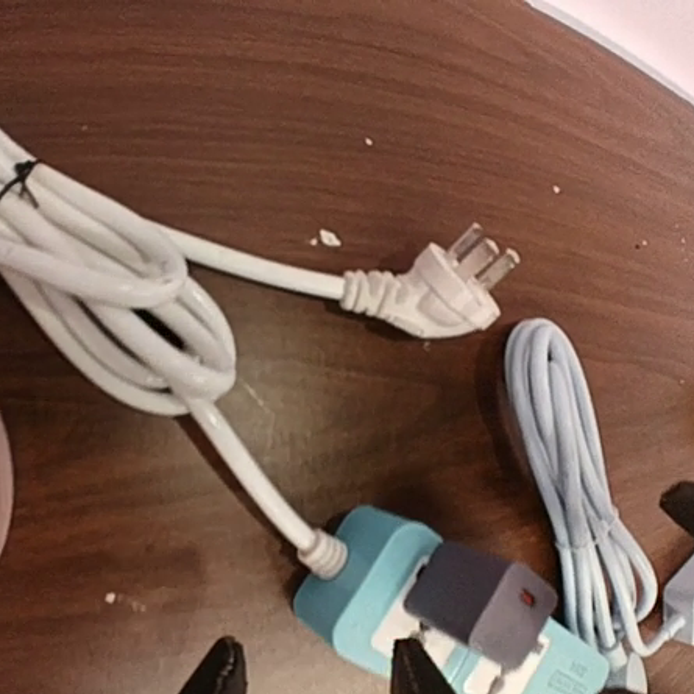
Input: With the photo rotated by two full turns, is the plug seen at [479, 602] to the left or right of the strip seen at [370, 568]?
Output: Right
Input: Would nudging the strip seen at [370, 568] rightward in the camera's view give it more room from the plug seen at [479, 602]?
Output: No
